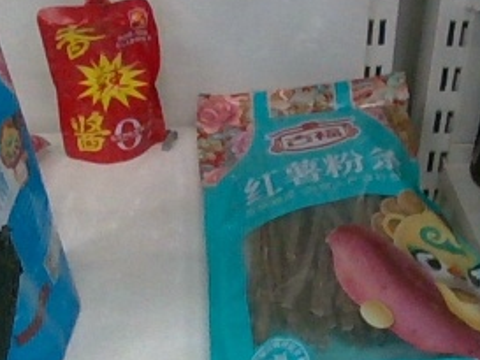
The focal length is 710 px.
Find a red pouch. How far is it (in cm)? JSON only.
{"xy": [102, 43], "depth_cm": 60.4}
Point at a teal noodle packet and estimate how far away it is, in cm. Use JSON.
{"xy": [368, 339], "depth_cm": 41.0}
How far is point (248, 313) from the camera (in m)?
0.457
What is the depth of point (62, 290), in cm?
46.9
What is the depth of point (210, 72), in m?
0.680
